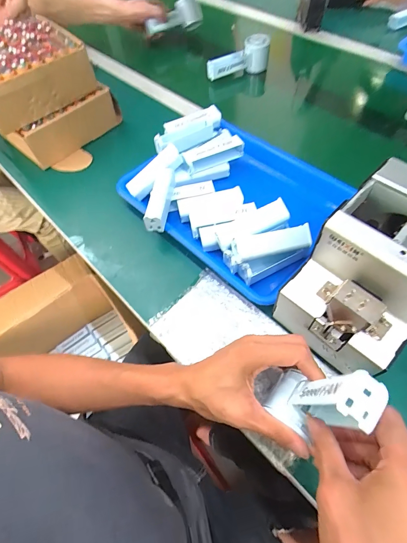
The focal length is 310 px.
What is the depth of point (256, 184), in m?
0.439
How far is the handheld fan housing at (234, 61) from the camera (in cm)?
68.3
